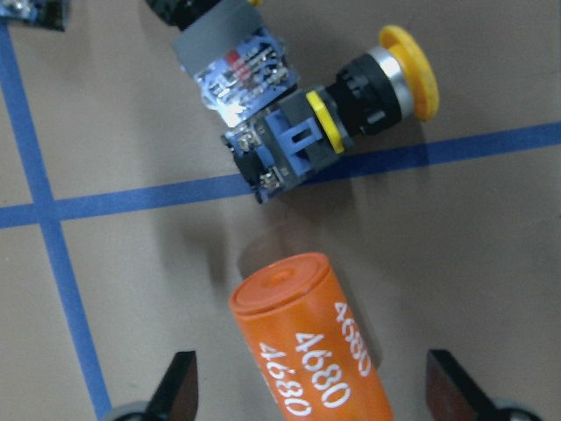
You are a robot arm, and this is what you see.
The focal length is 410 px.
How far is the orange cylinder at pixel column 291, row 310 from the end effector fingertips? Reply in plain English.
Something like 2.6 centimeters.
